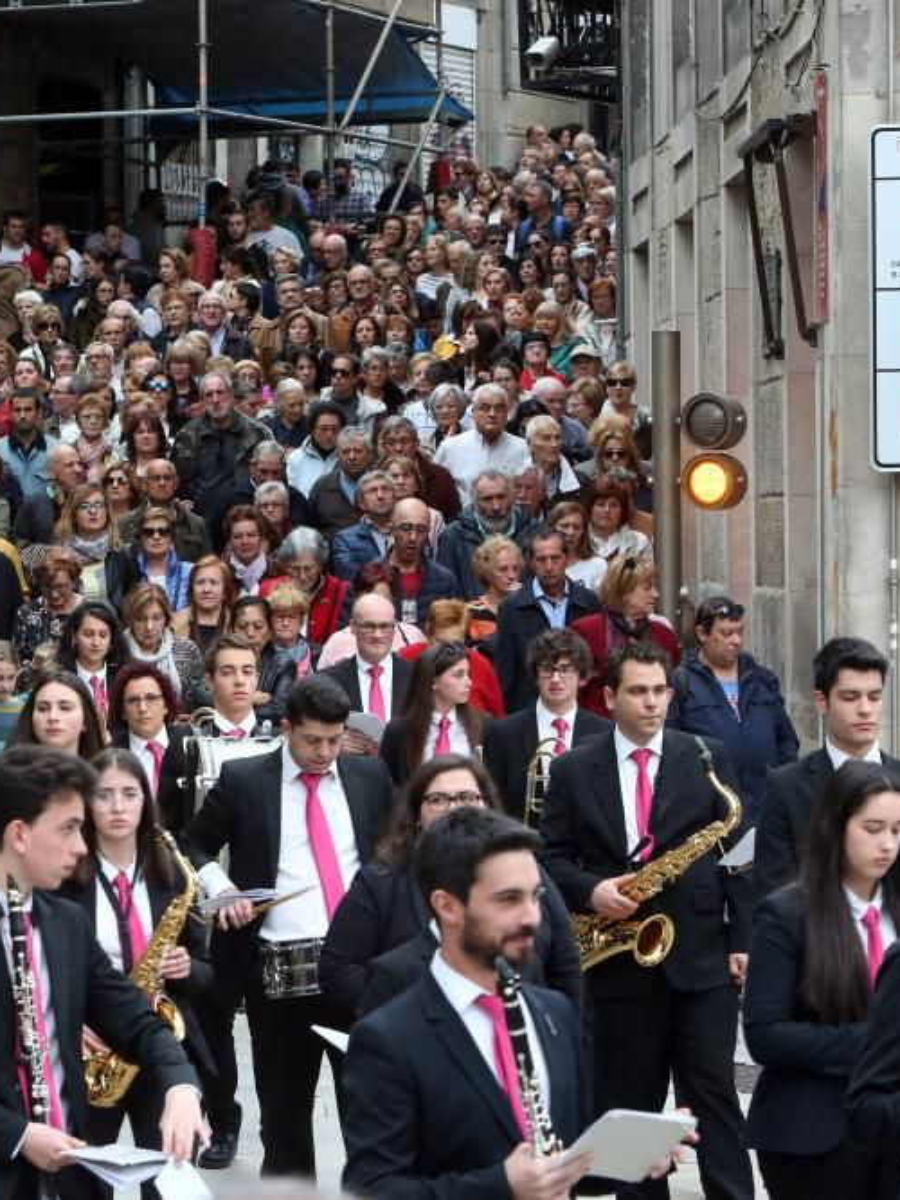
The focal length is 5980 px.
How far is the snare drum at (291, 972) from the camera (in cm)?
1922.7
